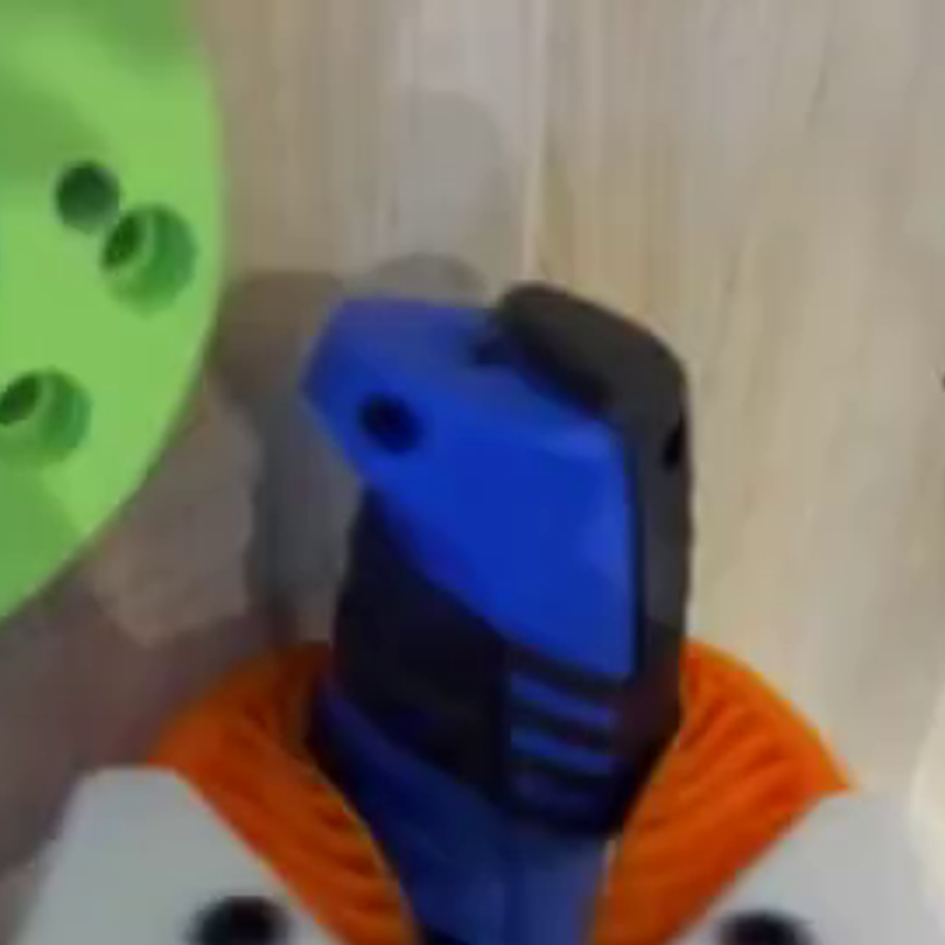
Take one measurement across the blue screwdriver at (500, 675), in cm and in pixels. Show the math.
Physical size ~ 4.9 cm
Edges: (322, 679), (675, 672)
Size in pixels = sqrt((675 - 322)**2 + (679 - 672)**2) = 353 px
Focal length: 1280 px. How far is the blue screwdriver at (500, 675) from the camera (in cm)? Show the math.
Distance = focal length * physical size / size in pixels = 1280 * 4.9 / 353 = 17.8 cm
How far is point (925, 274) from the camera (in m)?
0.26
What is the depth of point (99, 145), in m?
0.11
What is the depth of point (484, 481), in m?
0.16
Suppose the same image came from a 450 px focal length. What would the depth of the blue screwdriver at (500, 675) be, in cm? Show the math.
Distance = focal length * physical size / size in pixels = 450 * 4.9 / 353 = 6.2 cm
